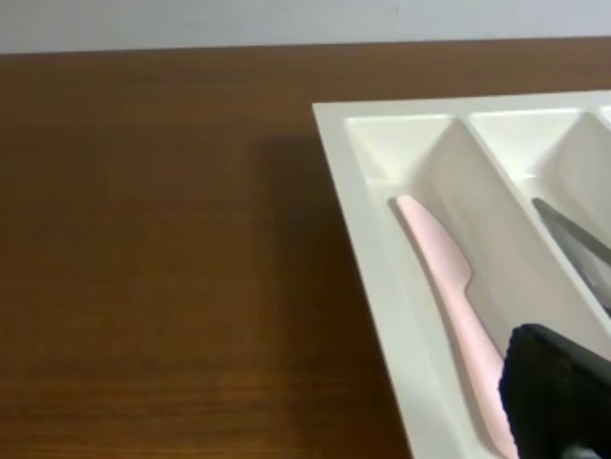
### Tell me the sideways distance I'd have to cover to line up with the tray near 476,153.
6 in to the right, approximately.

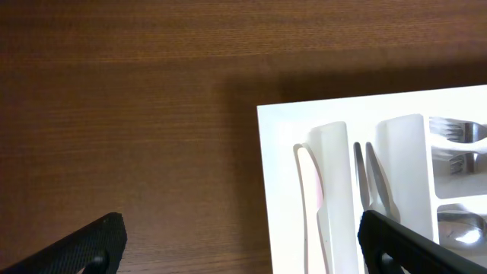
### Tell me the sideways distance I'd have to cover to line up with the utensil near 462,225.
10 in to the right, approximately.

